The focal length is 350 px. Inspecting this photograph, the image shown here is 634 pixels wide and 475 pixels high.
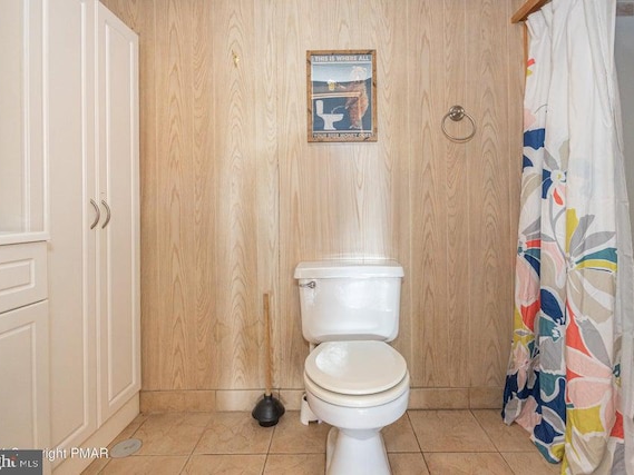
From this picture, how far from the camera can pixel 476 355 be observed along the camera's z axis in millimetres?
1806

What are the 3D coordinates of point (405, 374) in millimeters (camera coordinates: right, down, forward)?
(310, 481, 1219)

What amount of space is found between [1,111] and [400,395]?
1.60m

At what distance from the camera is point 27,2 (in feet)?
3.74

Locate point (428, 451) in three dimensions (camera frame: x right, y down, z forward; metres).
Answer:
(0.48, 0.91, 1.48)

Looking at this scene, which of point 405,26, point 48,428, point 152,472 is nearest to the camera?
point 48,428

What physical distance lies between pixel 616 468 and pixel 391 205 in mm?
1355

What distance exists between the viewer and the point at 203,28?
5.91 ft

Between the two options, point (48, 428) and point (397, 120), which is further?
point (397, 120)

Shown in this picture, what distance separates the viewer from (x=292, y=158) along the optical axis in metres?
1.80

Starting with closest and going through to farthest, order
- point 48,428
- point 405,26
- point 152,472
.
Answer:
point 48,428 < point 152,472 < point 405,26

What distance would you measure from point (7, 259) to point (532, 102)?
2132mm

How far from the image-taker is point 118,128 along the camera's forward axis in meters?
1.59

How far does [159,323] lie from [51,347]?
2.03 feet

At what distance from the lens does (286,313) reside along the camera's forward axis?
5.95ft

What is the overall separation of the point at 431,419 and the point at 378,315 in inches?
25.1

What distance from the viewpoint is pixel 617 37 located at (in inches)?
58.9

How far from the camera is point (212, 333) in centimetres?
182

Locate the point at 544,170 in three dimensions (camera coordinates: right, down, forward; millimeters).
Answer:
(1007, -296, 1528)

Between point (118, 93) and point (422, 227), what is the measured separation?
1.58 meters

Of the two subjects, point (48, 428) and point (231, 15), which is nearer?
point (48, 428)

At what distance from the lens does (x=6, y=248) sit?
103 centimetres

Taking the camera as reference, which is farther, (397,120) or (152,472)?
(397,120)
